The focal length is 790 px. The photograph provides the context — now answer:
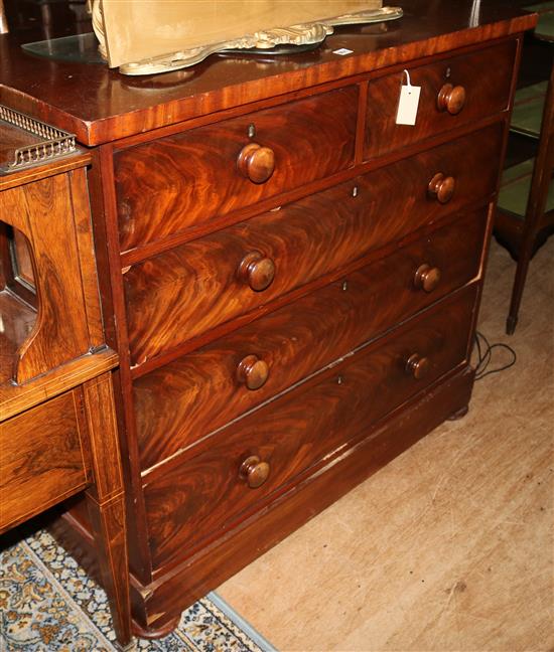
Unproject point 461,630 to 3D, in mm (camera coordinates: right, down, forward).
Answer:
(384, 633, 1647)

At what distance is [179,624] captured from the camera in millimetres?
1633

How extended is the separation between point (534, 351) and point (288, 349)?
124 cm

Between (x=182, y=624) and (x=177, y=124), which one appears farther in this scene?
(x=182, y=624)

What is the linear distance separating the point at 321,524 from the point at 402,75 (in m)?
1.03

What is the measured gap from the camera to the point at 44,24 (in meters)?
1.50

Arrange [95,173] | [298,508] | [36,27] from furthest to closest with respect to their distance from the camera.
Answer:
1. [298,508]
2. [36,27]
3. [95,173]

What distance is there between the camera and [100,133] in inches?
41.2

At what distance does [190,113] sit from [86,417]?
1.63 feet

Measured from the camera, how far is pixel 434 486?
201 cm

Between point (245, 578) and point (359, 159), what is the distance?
930 millimetres

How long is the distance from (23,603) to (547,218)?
6.08ft

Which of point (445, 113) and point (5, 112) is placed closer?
point (5, 112)

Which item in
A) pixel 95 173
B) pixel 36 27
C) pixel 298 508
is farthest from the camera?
pixel 298 508

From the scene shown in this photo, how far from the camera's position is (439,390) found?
210 centimetres

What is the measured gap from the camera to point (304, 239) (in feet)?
4.80

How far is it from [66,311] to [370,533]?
1.02 meters

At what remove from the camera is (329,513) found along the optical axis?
1.92 m

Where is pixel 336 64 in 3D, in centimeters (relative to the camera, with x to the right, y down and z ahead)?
(10, -44, 132)

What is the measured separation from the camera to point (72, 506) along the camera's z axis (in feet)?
5.50

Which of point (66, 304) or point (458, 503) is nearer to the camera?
point (66, 304)

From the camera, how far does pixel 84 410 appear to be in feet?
4.08

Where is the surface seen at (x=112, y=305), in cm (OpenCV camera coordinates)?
(-25, -3, 119)
